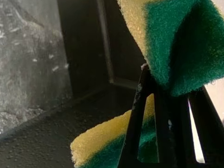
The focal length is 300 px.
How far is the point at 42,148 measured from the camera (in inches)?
17.98

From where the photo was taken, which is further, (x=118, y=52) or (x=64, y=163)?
(x=118, y=52)

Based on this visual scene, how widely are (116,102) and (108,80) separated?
0.279 ft

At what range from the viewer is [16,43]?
501 mm

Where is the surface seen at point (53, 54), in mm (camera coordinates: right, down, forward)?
(-102, -53, 547)

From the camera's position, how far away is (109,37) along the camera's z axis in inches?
24.19

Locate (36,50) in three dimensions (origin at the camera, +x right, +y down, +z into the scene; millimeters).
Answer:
(-126, -56, 525)

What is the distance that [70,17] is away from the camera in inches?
22.26

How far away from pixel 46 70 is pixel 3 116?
10.4 centimetres

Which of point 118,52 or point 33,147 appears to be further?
point 118,52

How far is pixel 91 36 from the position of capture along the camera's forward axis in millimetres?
600

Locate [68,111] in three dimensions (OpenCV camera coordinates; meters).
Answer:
(-0.076, 0.049, 0.550)

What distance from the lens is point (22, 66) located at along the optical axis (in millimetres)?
510

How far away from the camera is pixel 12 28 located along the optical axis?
19.48 inches

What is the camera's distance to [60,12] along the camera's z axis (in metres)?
0.550

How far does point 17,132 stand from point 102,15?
271 millimetres

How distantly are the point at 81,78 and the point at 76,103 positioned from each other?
0.050 m

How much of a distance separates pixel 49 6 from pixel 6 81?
149 mm

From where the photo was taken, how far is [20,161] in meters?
0.438

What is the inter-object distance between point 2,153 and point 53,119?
4.01 inches
